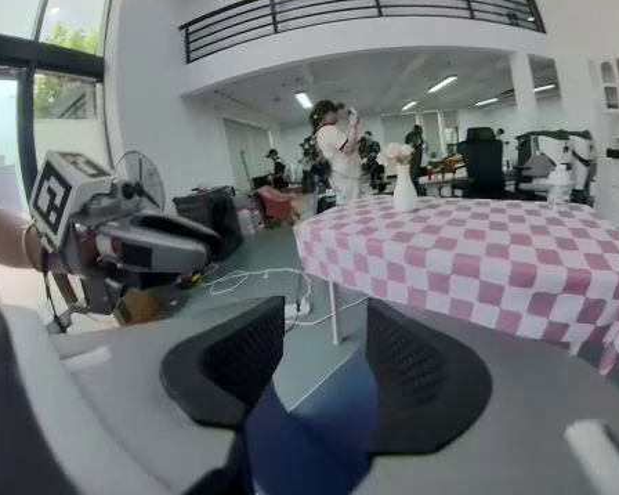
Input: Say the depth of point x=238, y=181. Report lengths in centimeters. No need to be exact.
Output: 431 centimeters.
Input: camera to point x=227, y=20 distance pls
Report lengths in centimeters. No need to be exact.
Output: 191 centimeters.
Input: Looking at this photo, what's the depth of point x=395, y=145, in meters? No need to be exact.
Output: 0.72 meters.
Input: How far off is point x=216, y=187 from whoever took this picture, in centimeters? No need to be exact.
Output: 260 centimeters.
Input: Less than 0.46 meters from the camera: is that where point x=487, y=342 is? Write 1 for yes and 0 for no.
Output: 0
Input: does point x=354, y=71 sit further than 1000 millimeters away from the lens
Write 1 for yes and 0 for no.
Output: 1
